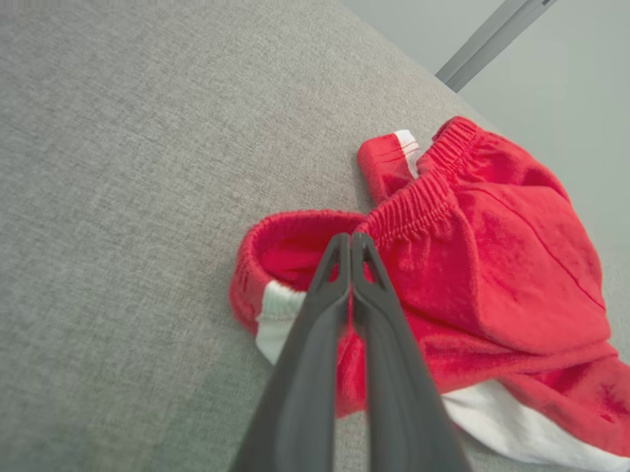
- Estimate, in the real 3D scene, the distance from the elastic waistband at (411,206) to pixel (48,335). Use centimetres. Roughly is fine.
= 13
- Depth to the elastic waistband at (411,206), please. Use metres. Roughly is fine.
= 0.12
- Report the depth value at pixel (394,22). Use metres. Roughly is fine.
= 0.54
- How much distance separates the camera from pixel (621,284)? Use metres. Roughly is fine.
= 0.34
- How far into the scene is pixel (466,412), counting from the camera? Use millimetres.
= 143
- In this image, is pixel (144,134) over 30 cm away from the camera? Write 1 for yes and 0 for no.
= 0
